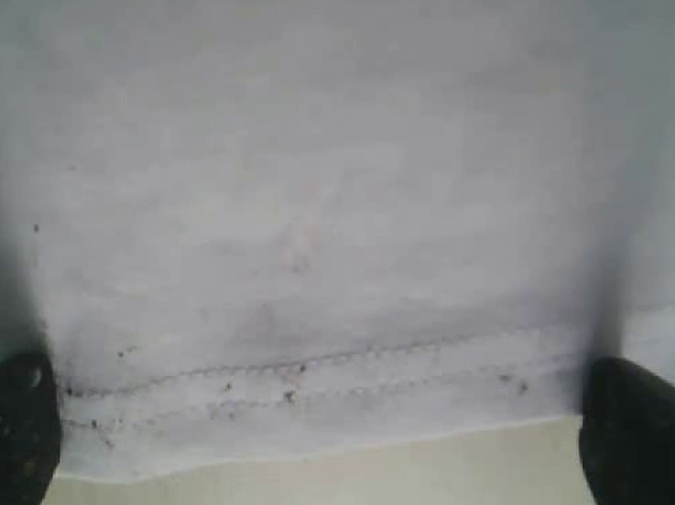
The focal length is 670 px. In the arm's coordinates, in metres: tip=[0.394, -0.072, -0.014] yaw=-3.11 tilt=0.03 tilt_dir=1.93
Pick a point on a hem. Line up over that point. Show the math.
Hem: pixel (323, 376)
Going straight down, the gripper lands at: (317, 399)
Offset right in the picture ~ 0.001 m
Offset up in the picture ~ 0.004 m
Picture right, in the arm's axes = (cos(yaw), sin(yaw)) = (cos(-3.11), sin(-3.11)) = (-1.000, -0.032)
Picture up, in the arm's axes = (-sin(yaw), cos(yaw)) = (0.032, -1.000)
Move = offset right * picture right + offset up * picture up = 0.001 * (-1.000, -0.032) + 0.004 * (0.032, -1.000) = (-0.001, -0.004) m
New position = tip + move = (0.394, -0.072) + (-0.001, -0.004) = (0.393, -0.076) m
Distance to move = sqrt((-0.001)**2 + (-0.004)**2) = 0.004 m
Lined up already (within 0.02 m)? 0.004 < 0.02, so yes
